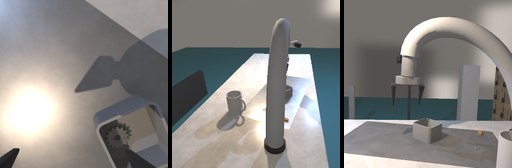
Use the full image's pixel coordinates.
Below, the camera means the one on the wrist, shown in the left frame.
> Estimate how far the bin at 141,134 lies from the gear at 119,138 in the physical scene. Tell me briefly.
My estimate is 3.8 cm.
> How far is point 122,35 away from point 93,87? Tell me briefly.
I'd say 8.5 cm.
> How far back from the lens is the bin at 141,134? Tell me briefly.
29.7 cm, roughly.
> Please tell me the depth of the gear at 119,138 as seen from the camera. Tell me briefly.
The depth is 28.9 cm.
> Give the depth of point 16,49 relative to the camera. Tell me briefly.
28.7 cm, roughly.
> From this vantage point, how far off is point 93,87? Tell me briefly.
It's about 29.3 cm away.
